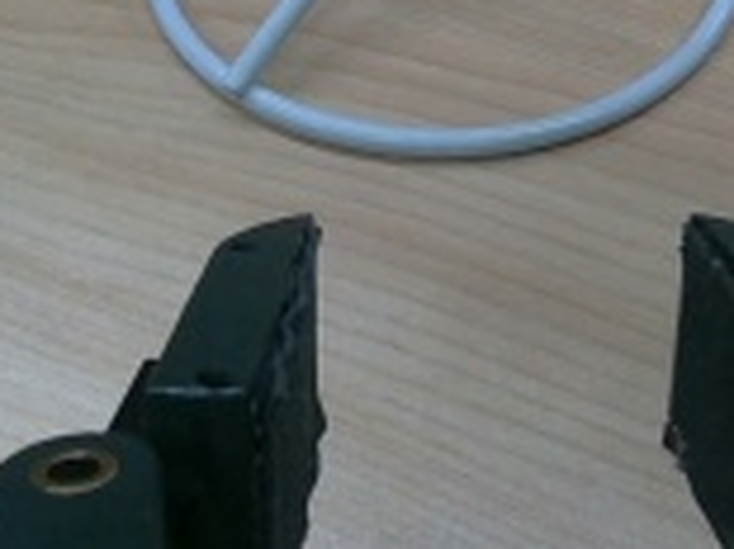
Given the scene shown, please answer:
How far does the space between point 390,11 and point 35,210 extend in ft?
0.277

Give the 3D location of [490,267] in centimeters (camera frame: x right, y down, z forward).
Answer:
(2.2, -0.1, 18.2)

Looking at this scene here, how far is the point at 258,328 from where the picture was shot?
0.267 ft

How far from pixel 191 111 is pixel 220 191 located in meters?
0.023

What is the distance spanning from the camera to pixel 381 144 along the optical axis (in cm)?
19.6

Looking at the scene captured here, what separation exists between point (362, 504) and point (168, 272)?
0.057 meters

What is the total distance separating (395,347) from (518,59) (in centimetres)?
7.2

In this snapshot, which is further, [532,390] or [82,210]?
[82,210]

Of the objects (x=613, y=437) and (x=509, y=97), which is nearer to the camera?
(x=613, y=437)

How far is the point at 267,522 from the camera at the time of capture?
0.076 metres

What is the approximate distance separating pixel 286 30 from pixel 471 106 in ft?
0.130

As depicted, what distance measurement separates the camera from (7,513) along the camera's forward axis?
0.216ft

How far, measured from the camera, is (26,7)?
9.04 inches

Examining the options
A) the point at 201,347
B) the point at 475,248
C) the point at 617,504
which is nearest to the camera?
the point at 201,347

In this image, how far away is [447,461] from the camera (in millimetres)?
163

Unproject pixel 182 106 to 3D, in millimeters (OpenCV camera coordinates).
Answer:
(-37, -34, 209)

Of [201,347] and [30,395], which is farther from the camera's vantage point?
[30,395]

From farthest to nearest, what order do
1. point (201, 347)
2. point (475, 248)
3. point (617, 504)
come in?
point (475, 248), point (617, 504), point (201, 347)

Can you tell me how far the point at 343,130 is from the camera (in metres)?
0.198

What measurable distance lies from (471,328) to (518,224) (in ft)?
0.078

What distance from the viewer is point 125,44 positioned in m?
0.220

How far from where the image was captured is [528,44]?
21.2 cm

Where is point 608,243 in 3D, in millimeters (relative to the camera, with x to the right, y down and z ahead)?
(44, -6, 184)
